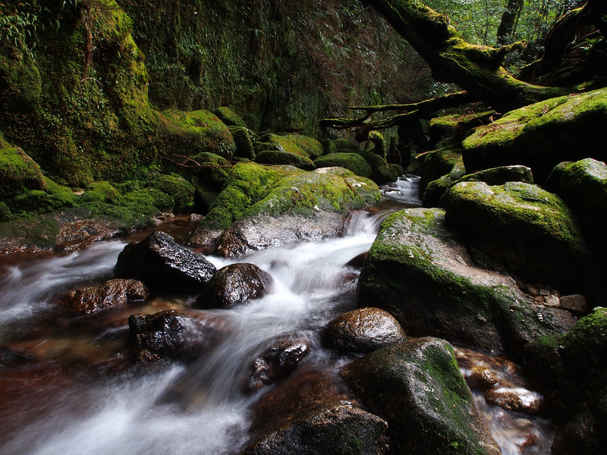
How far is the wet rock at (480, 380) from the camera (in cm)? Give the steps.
Opposite edges: (466, 379), (497, 379)
True span ≈ 23.1 cm
Apparent span = 497 − 466 = 31 px
Focal length ≈ 320 px
Depth = focal length × true span / apparent span = 320 × 23.1 / 31 = 238.5 cm
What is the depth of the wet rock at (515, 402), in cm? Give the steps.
Opposite edges: (483, 394), (541, 403)
True span ≈ 40.1 cm
Apparent span = √((541 − 483)² + (403 − 394)²) = 59 px
Depth = focal length × true span / apparent span = 320 × 40.1 / 59 = 217.5 cm
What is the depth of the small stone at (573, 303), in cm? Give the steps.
Opposite edges: (559, 304), (587, 304)
True span ≈ 24.3 cm
Apparent span = 587 − 559 = 28 px
Depth = focal length × true span / apparent span = 320 × 24.3 / 28 = 277.7 cm
